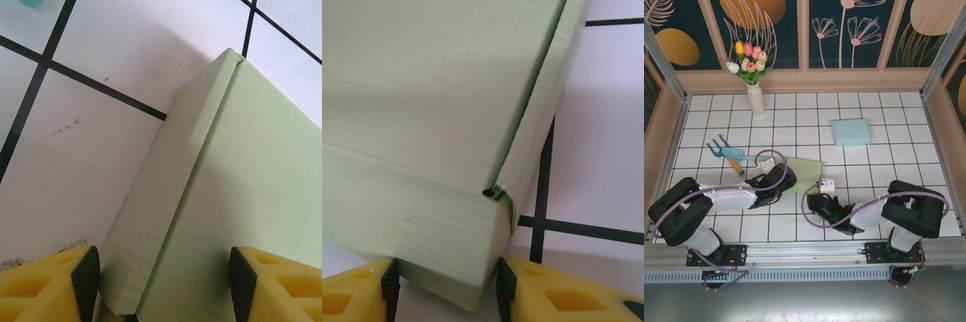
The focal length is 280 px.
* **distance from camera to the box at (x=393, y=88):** 10 centimetres
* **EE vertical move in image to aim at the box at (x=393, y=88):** Up
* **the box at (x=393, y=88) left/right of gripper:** Left
